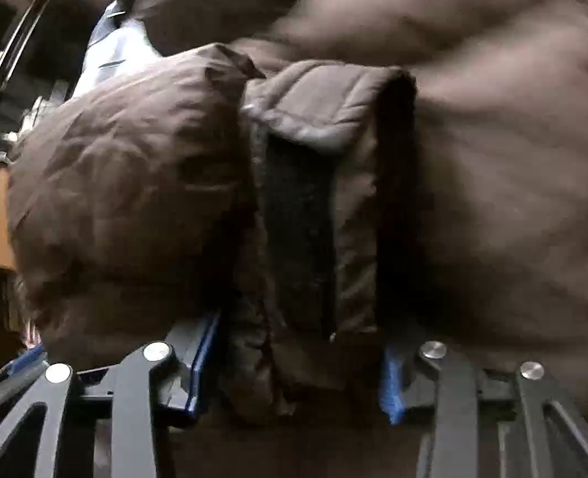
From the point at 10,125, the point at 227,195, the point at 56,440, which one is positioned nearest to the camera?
the point at 56,440

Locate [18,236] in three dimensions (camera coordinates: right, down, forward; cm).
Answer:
(-9.8, 0.3, 9.3)

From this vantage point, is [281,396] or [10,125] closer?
[281,396]

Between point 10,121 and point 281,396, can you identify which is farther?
point 10,121

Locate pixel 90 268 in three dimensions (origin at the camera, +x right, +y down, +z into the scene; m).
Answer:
(-0.064, 0.011, 0.094)

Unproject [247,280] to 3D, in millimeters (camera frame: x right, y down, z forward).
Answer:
(-14, 13, 104)

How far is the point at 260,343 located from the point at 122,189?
5.8cm

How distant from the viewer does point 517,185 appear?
82 mm

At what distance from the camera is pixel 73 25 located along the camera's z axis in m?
1.165

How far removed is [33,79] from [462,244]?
1730 millimetres

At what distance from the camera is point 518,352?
0.090 m

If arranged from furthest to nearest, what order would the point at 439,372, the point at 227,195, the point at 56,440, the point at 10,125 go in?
the point at 10,125 > the point at 227,195 > the point at 439,372 > the point at 56,440

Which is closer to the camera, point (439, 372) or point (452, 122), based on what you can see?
point (439, 372)

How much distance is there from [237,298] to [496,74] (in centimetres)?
10.7

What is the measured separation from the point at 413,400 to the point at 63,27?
1.867 metres

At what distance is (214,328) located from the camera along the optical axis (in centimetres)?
9.1

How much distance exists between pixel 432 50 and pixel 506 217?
6.5cm

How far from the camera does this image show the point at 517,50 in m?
0.079

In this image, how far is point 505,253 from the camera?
0.087 metres

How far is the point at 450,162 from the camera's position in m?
0.095

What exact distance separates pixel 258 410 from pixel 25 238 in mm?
97

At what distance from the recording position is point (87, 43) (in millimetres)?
1271

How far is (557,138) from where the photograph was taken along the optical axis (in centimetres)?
7.3
